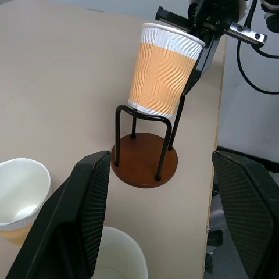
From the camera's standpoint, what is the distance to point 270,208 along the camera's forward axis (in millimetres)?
62

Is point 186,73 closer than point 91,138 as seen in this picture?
Yes

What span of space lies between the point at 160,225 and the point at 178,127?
0.615 feet

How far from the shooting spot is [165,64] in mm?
239

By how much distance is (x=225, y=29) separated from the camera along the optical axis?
0.885 ft

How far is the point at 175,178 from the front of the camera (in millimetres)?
349

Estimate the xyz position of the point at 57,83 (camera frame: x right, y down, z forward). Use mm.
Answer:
(-183, -125, 508)

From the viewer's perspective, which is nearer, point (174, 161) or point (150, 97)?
point (150, 97)

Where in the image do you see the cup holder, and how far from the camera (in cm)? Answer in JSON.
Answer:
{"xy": [144, 166], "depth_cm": 35.2}

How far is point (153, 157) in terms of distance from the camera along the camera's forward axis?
0.364 metres

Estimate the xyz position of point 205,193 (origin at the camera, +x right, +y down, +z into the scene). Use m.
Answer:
(0.095, 0.080, 0.334)

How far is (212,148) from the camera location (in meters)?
0.395

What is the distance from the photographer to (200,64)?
0.949 ft

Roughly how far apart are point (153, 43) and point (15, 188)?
220 mm

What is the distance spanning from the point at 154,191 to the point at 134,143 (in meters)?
0.089

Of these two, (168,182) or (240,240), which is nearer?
(240,240)

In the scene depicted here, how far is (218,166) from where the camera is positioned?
99 mm

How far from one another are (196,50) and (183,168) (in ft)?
0.612
